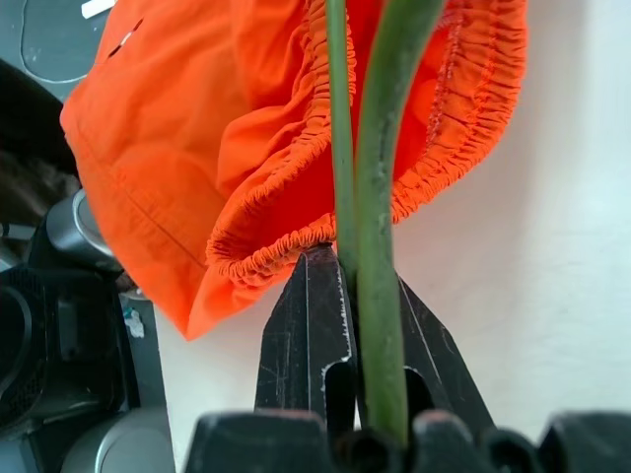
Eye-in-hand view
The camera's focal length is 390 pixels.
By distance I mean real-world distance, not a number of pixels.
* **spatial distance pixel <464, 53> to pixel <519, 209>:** 10 cm
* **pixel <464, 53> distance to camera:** 11 cm
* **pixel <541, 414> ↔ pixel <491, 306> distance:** 5 cm
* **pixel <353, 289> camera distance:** 7 cm
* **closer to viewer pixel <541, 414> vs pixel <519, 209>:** Pixel <541, 414>
